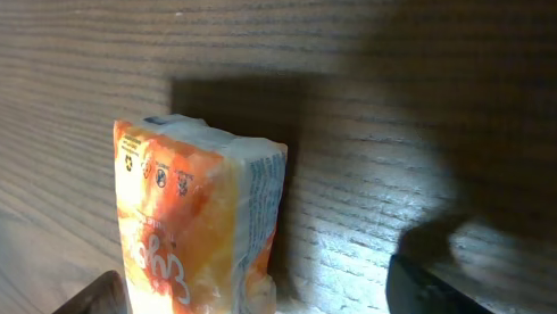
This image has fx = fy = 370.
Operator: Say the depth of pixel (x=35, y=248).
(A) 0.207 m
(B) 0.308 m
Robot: A
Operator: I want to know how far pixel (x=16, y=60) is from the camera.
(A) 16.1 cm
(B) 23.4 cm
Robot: A
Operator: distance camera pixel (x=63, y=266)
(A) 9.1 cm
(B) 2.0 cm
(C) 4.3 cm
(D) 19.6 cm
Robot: D
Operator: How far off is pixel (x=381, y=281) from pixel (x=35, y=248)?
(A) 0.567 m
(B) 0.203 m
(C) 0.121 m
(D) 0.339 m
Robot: B
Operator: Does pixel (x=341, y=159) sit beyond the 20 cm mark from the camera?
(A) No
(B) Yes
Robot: A
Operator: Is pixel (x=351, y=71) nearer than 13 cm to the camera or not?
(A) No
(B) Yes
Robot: B
